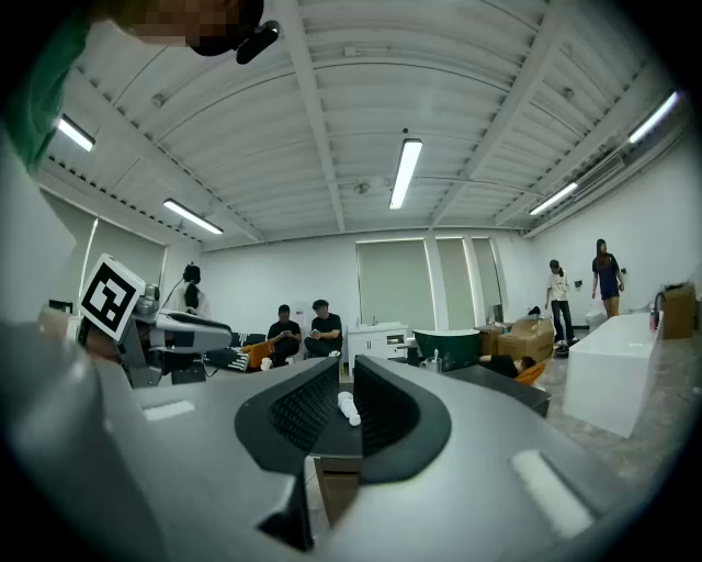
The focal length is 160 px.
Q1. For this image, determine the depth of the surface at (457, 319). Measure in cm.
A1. approximately 297.9 cm

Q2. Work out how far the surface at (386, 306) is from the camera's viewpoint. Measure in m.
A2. approximately 3.174 m

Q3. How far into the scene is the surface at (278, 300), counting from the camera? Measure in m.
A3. approximately 3.279 m

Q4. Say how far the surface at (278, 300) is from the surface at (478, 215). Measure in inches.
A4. approximately 183.9 in

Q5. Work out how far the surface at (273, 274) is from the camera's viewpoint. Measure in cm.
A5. approximately 339.9 cm

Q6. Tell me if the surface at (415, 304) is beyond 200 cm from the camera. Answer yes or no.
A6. yes

